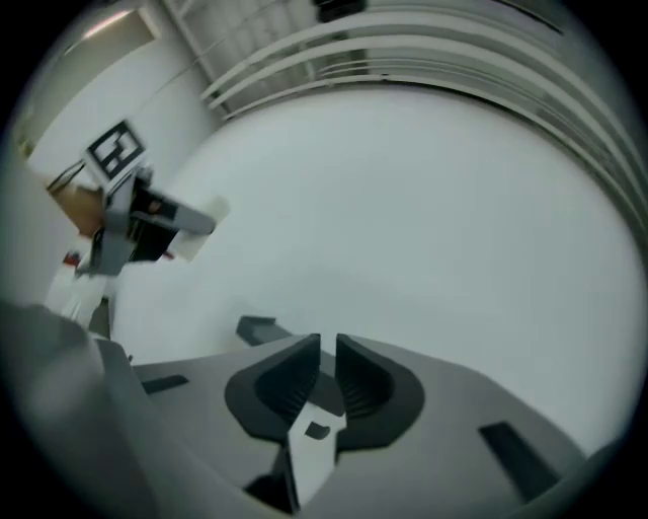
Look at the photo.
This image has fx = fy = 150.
I'd like to know which is nearer the camera: the spot at pixel (291, 326) or the spot at pixel (408, 391).
Answer: the spot at pixel (408, 391)
Depth estimate for the spot at pixel (186, 217), please. Report lengths in metres.
Answer: 0.139 meters
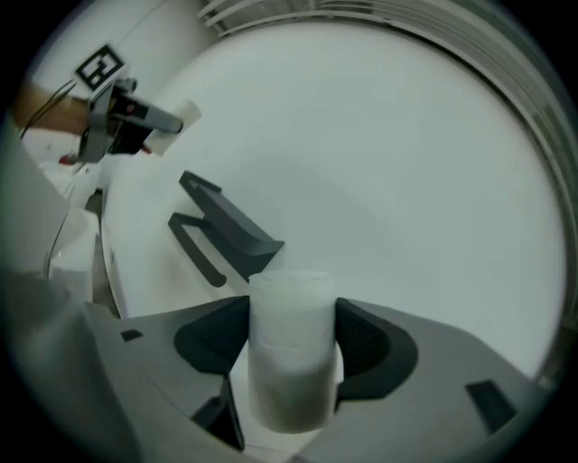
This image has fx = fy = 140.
I'd like to know which is nearer the camera: the spot at pixel (398, 229) or the spot at pixel (189, 268).
Answer: the spot at pixel (398, 229)
Depth estimate for the spot at pixel (208, 171), please. Report lengths in metres.
Answer: 0.271 meters
